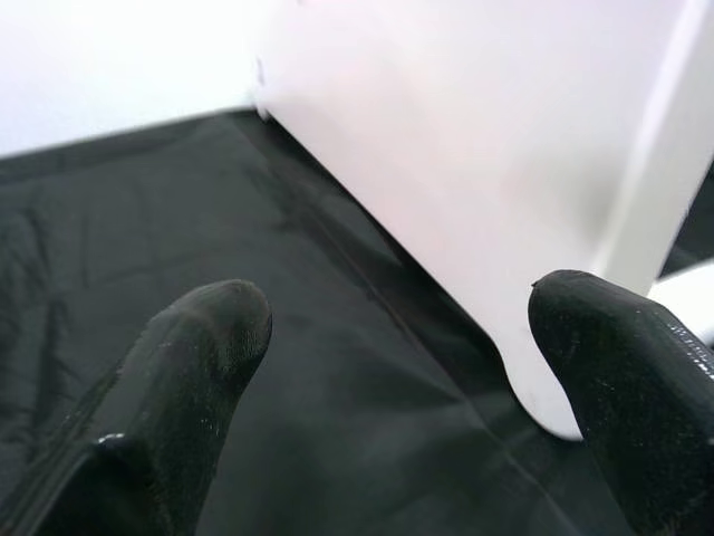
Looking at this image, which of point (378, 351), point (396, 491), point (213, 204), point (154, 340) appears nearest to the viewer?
point (154, 340)

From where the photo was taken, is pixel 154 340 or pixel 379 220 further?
pixel 379 220

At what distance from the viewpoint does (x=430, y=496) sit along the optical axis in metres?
0.175

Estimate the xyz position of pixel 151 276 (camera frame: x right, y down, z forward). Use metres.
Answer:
(-0.141, 0.007, 0.304)

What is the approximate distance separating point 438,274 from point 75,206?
0.339 metres

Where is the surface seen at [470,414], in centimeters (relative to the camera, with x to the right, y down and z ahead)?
(4.9, 6.6, 20.1)

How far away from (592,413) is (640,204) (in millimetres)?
82

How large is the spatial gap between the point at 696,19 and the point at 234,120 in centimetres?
50.6

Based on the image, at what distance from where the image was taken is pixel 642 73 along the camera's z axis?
4.59 inches

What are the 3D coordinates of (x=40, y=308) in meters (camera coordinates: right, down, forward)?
(-0.202, 0.027, 0.284)

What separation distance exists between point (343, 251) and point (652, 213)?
0.201m

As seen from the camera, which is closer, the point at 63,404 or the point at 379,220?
the point at 63,404

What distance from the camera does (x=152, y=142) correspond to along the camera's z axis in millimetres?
503

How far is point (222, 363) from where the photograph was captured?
2.99 inches

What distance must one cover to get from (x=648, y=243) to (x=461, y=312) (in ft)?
0.398

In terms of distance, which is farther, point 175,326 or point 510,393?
point 510,393

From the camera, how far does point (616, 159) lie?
13.1 centimetres

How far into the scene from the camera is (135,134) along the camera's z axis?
490 millimetres

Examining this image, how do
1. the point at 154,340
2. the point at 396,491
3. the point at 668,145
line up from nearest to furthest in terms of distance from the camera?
1. the point at 154,340
2. the point at 668,145
3. the point at 396,491

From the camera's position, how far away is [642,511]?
6.7 cm

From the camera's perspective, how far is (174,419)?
0.061 m

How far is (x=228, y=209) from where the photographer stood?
0.373 m

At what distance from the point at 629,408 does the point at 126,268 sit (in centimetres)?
32.0
